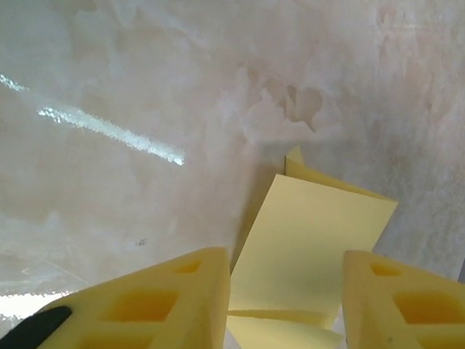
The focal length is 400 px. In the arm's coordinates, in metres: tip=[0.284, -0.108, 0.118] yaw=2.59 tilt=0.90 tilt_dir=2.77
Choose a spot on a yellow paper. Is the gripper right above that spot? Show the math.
Yellow paper: pixel (280, 341)
Spot straight below the gripper: (76, 154)
Offset right in the image ~ 0.095 m
Offset up in the image ~ -0.156 m
Image right, in the arm's axes = (cos(yaw), sin(yaw)) = (cos(2.59), sin(2.59)) = (-0.852, 0.524)
Image up, in the arm's axes = (-sin(yaw), cos(yaw)) = (-0.524, -0.852)
Move = offset right * image right + offset up * image up = 0.095 * (-0.852, 0.524) + (-0.156) * (-0.524, -0.852) = (0.001, 0.183) m
New position = tip + move = (0.284, -0.108) + (0.001, 0.183) = (0.285, 0.075) m
Length of the move = sqrt(0.001**2 + 0.183**2) = 0.183 m
Lined up (within 0.02 m)? 0.183 >= 0.02, so no
